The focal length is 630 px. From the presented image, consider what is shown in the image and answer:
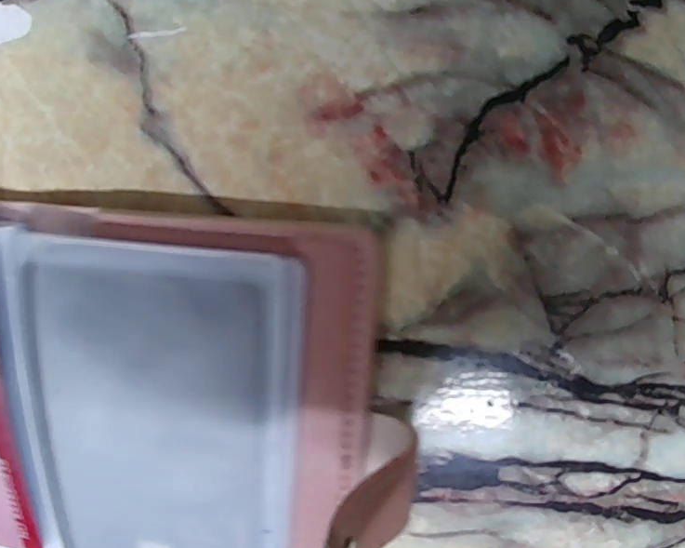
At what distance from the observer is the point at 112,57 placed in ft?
0.383

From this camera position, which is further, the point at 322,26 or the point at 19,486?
the point at 19,486

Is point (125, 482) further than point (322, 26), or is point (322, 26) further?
point (125, 482)

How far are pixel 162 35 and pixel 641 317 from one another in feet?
0.383

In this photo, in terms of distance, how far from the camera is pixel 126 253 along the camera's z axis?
0.117 metres

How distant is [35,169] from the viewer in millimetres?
125

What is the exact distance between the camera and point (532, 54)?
4.36 inches

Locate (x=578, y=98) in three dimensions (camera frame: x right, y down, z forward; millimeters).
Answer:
(46, -34, 112)

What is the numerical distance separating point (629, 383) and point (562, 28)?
78mm

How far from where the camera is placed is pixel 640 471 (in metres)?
0.135

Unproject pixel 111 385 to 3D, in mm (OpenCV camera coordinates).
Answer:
(-49, 24, 126)

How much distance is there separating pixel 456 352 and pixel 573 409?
31mm

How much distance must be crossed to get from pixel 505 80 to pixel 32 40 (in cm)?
10.0

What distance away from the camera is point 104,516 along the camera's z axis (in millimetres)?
137

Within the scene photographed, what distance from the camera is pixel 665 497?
13.7cm

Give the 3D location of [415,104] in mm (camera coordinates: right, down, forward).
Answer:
(14, -32, 116)

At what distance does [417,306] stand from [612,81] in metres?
0.061

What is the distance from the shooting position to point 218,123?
119 millimetres

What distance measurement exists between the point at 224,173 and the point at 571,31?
7.5cm

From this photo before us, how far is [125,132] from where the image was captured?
0.398ft
